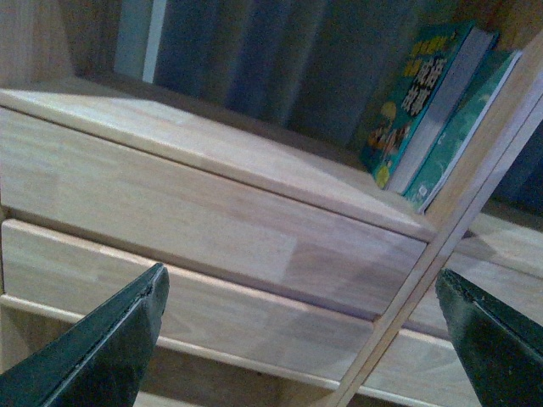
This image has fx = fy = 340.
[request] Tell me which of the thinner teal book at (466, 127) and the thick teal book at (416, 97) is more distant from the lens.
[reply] The thick teal book.
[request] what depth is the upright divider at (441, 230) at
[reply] Approx. 43.2 centimetres.
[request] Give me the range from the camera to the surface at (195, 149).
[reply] Approx. 41.2 centimetres.
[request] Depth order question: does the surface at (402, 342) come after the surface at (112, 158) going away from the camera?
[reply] Yes.
